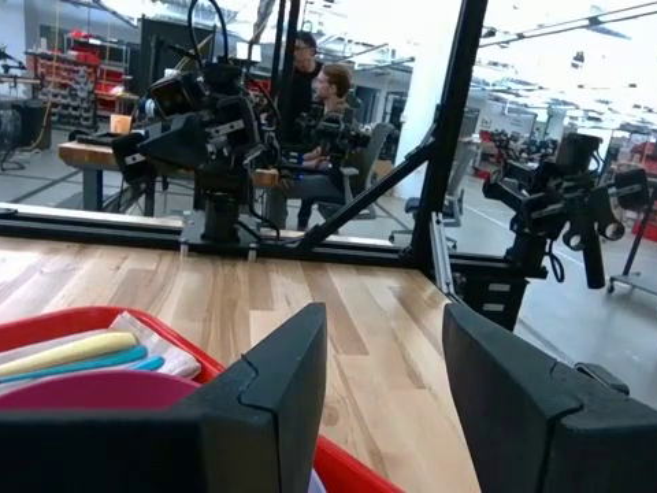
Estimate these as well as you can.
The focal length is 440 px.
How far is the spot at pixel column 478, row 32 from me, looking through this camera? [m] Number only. 0.690
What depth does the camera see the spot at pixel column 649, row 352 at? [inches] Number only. 106.4
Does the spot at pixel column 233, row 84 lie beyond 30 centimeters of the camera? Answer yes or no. Yes.
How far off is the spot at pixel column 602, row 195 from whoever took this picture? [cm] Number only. 70.3
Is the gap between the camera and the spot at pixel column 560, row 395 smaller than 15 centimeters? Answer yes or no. Yes.
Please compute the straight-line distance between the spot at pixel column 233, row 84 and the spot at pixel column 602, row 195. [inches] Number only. 23.7
